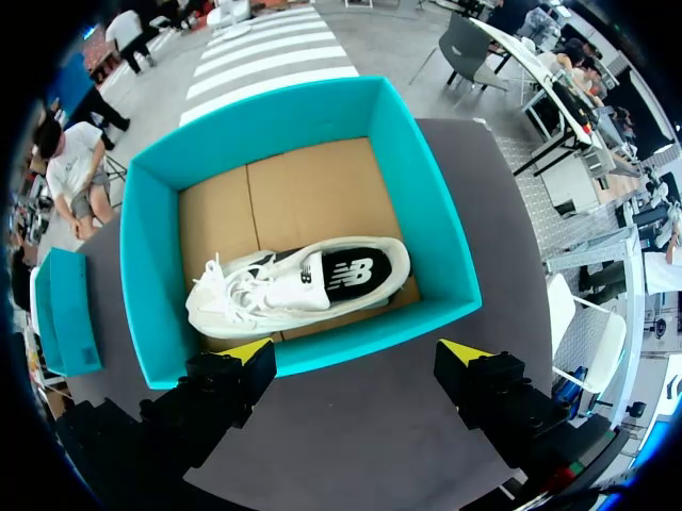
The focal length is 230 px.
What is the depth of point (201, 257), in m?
0.29
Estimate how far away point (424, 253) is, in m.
0.28
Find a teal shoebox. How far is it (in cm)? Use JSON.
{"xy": [318, 112], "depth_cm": 25.5}
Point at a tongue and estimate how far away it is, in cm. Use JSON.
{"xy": [296, 290], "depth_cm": 20.3}
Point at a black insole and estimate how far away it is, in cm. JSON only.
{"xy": [354, 272], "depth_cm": 27.2}
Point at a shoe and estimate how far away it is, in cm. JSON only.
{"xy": [269, 292], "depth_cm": 21.0}
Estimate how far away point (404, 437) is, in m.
0.29
